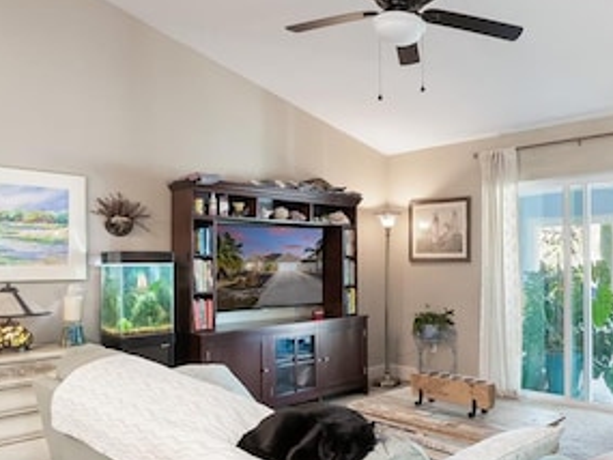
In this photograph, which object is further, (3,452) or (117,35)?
(117,35)

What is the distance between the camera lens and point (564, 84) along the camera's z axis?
389 centimetres

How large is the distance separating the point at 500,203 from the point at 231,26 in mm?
2663

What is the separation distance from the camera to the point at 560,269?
450cm

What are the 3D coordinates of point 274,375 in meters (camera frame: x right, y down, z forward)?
(-0.22, 1.25, 4.73)

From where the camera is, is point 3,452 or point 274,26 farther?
point 274,26

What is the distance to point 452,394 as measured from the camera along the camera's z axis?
12.4ft

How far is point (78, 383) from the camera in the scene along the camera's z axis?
6.84 feet

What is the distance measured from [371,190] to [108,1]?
2865mm

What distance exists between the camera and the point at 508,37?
8.39 feet

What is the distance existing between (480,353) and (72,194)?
141 inches

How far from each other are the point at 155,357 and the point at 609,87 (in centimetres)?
393

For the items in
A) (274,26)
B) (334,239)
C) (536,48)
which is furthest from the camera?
(334,239)

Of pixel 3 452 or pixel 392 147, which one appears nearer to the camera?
pixel 3 452

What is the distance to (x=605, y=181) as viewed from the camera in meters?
4.21

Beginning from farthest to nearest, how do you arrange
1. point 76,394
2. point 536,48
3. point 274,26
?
point 274,26 > point 536,48 > point 76,394

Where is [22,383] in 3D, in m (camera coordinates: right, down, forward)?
(-1.58, 0.92, 3.61)

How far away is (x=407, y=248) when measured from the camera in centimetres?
587

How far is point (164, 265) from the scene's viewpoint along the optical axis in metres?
4.42

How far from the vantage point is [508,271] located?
15.4 ft

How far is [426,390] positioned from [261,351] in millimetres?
1445

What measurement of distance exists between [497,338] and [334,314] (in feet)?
5.33

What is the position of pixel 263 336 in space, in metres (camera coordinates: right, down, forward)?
(-0.30, 0.90, 4.69)
